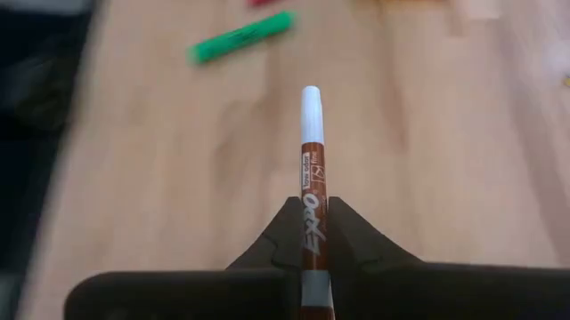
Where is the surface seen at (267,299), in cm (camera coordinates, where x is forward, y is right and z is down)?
(3.5, -0.2, 1.7)

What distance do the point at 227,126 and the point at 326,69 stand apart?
121 mm

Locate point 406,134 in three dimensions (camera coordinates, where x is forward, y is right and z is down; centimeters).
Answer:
(28.1, 12.1, -2.6)

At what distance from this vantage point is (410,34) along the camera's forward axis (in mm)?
321

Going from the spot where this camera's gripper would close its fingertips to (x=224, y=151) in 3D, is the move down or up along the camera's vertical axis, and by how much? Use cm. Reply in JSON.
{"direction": "up", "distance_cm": 2.8}

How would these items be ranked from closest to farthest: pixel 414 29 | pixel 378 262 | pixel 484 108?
pixel 378 262
pixel 484 108
pixel 414 29

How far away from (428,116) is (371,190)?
99 mm

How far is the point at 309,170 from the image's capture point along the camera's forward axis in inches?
4.12

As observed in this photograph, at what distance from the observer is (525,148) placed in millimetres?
276

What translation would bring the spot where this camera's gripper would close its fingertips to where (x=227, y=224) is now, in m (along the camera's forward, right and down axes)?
(0.144, -0.059, 0.037)

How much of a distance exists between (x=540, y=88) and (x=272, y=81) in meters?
0.279

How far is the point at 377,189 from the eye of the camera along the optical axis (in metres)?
0.263

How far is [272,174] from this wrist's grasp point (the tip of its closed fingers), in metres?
0.160

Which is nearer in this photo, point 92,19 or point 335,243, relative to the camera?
point 335,243

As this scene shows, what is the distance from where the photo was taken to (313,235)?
92 mm

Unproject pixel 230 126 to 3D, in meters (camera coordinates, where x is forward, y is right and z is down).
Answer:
(0.285, -0.052, -0.035)

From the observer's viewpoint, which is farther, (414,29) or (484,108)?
(414,29)

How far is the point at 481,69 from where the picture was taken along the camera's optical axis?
0.305 meters

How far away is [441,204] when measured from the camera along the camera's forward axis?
0.848 ft

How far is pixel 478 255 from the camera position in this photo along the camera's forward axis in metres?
0.244

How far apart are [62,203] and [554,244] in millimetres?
435

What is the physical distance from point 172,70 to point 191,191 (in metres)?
0.136

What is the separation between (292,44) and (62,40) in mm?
255

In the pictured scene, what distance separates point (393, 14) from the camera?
0.331 metres

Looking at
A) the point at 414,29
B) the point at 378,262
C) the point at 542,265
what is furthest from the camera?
the point at 414,29

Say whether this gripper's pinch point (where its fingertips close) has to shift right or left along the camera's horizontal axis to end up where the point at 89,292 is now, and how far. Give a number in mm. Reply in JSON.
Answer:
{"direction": "left", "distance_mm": 34}

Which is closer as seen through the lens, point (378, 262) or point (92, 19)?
point (378, 262)
